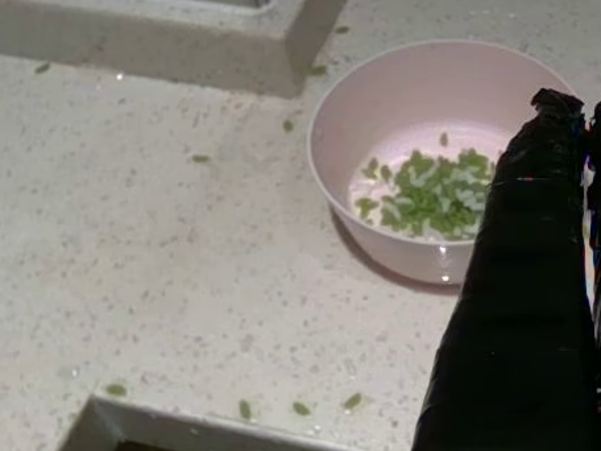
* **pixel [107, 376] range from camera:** 36.5cm.
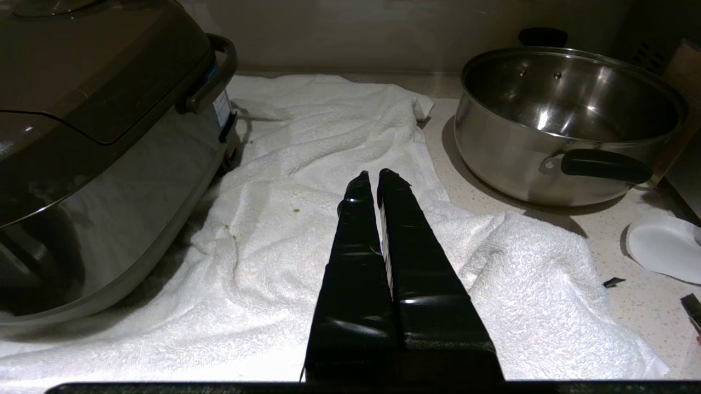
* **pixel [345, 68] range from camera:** 64.8cm.
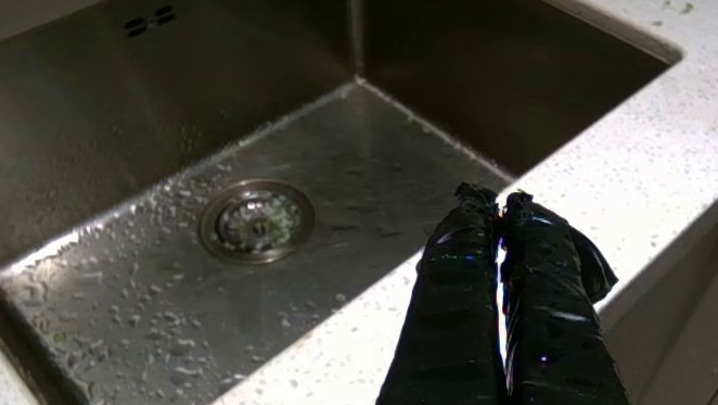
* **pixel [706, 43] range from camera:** 55.1cm.
